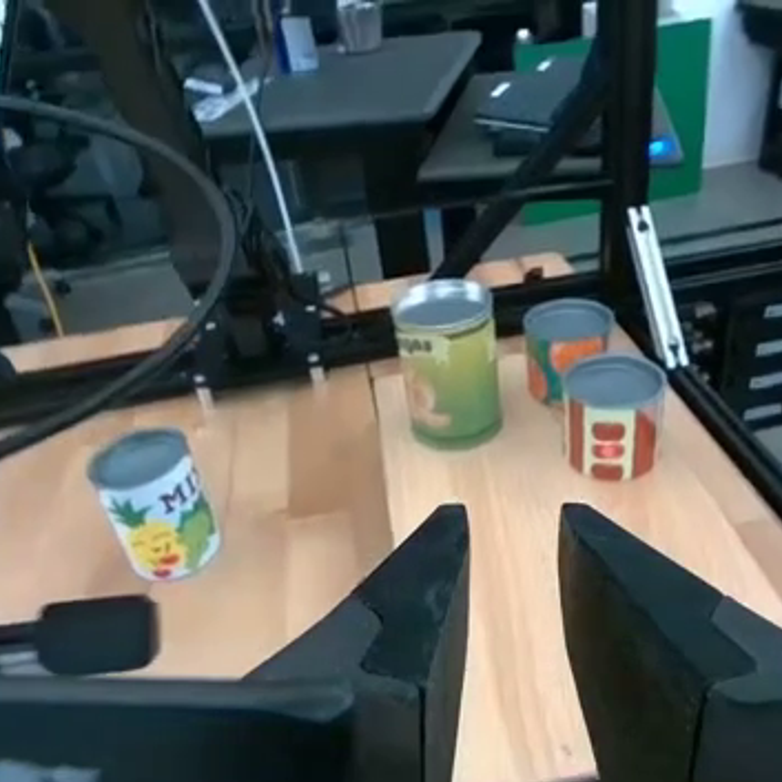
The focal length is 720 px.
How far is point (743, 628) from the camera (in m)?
0.068
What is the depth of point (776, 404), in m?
0.805
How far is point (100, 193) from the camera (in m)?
3.476
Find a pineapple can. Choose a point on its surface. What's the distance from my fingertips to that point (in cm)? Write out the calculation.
Where the fingertips would meet: at (509, 530), depth: about 11.0 cm
Pineapple can: at (142, 475), depth: about 45.5 cm
Forward = object depth - fingertip depth = 45.5 - 11.0 = 34.5 cm
Right of the fingertips: about -20.1 cm
Down from the fingertips: about 2.5 cm
Total distance = sqrt(forward^2 + right^2 + down^2) = sqrt(34.5^2 + (-20.1)^2 + 2.5^2) = 40.0 cm
